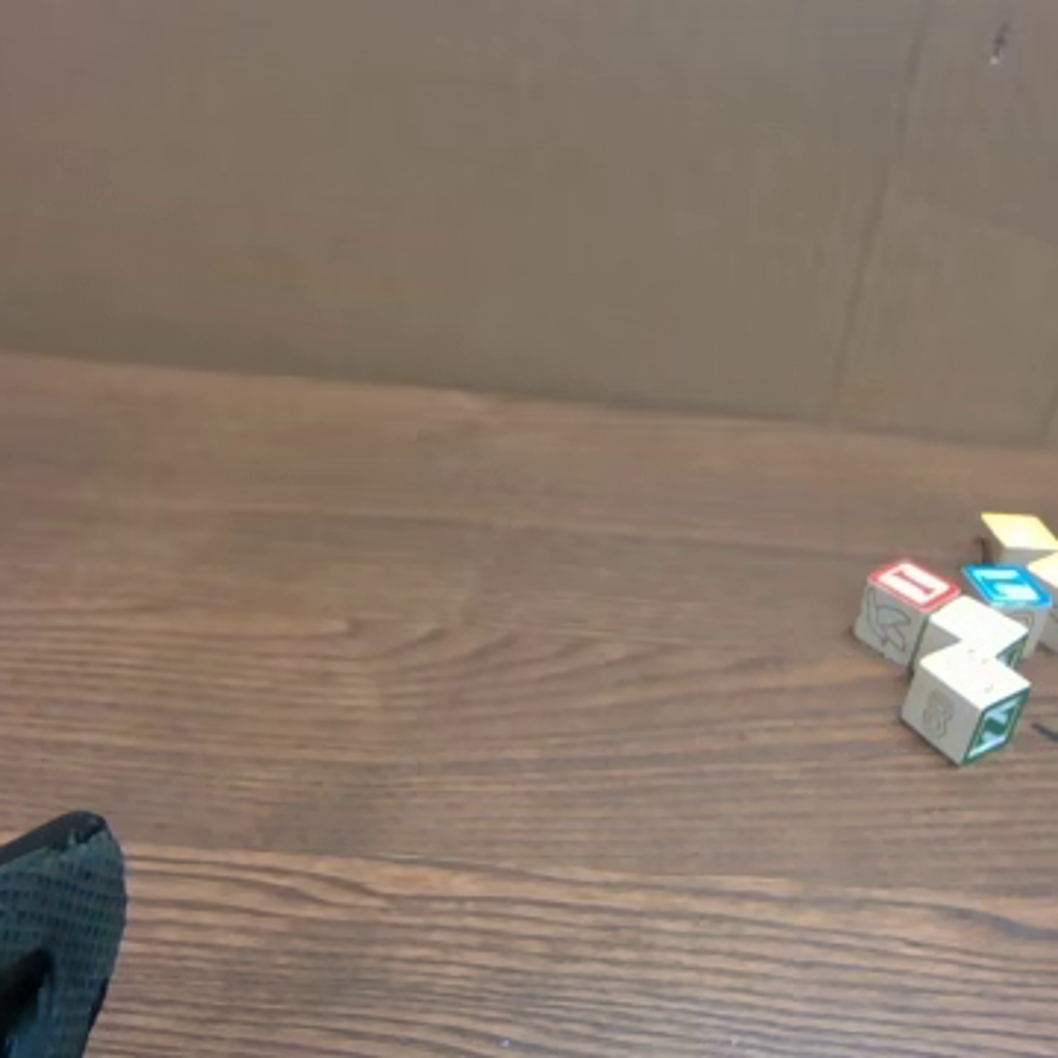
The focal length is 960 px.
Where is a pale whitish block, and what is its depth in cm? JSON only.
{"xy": [968, 692], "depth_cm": 34.9}
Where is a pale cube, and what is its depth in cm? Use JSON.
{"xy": [909, 592], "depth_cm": 40.4}
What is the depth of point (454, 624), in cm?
40.3
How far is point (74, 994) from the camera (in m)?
0.089
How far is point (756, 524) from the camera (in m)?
0.505
